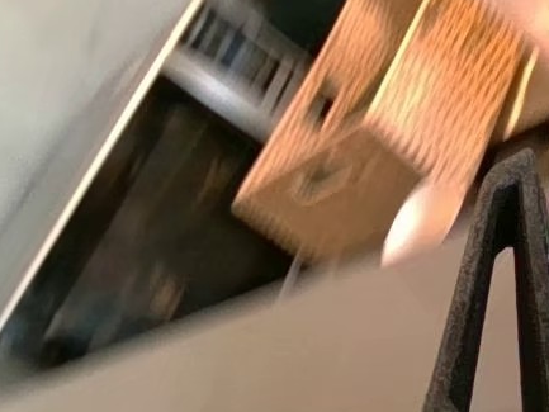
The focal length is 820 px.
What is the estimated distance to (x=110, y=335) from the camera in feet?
3.498

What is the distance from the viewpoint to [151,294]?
3.577 ft

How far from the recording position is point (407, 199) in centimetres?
88.8

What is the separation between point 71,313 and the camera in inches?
41.26
